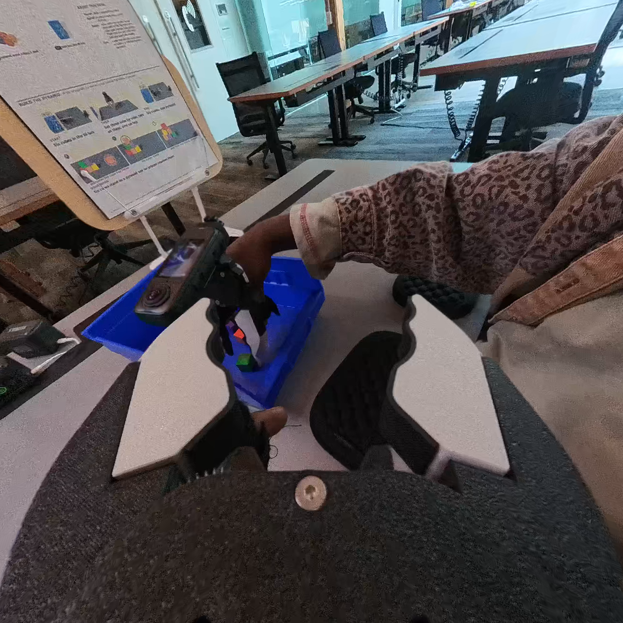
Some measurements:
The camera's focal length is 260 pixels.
### Which one is deeper in the image, the green cube at pixel 246,362 or the instruction board at pixel 101,101?
the instruction board

### Tell me which of the black mat at pixel 354,397 and the surface at 533,17 is more distant from the lens.
the surface at 533,17

### the camera and the surface at 36,436 more than 100 cm apart? Answer yes or no.
no

